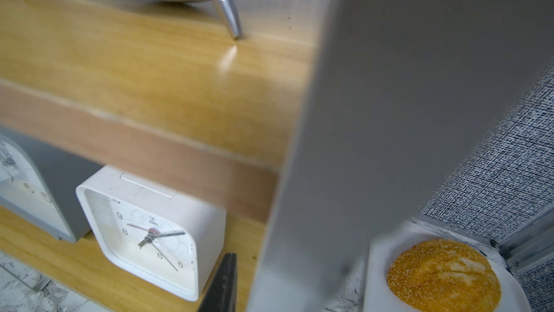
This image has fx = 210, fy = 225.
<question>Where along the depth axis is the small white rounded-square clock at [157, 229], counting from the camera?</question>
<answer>about 5.7 in</answer>
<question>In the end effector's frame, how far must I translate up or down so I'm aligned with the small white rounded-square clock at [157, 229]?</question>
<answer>1.1 in down</answer>
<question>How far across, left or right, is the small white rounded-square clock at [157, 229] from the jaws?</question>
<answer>2.7 in left</answer>
